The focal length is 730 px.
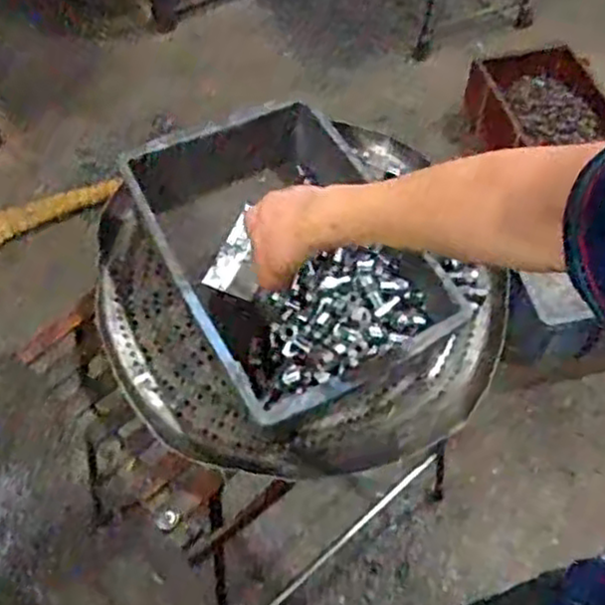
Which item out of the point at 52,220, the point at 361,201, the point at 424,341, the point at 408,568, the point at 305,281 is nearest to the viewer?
the point at 361,201

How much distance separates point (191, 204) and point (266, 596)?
28.73 inches

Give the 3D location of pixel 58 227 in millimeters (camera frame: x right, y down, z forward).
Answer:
(-523, -161, 1570)

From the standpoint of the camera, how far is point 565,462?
1.294 m

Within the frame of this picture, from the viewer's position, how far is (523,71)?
65.59 inches

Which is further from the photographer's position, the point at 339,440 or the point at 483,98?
the point at 483,98

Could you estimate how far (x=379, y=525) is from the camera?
1.213 meters

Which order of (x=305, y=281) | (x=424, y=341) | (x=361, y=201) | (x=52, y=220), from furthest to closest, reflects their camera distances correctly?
(x=52, y=220) → (x=305, y=281) → (x=424, y=341) → (x=361, y=201)

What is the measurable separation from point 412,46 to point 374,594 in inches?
56.37

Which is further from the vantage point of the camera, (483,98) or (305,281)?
(483,98)

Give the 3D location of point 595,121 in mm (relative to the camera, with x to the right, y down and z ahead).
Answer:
(656, -405, 1636)

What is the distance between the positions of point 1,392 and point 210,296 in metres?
0.921

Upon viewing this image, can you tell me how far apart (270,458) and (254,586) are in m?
0.668

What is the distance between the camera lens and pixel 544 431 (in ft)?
4.335

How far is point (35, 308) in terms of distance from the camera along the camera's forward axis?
5.044ft

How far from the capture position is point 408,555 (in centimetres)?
120.2

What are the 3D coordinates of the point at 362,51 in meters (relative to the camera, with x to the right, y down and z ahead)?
(0.164, -0.686, 1.991)

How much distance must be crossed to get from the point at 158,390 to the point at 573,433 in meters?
0.931

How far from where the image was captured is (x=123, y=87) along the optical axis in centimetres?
170.6

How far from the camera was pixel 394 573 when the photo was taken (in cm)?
118.8

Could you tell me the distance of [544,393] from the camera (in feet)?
4.459

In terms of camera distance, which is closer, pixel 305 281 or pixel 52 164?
pixel 305 281

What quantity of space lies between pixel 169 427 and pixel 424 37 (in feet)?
5.444
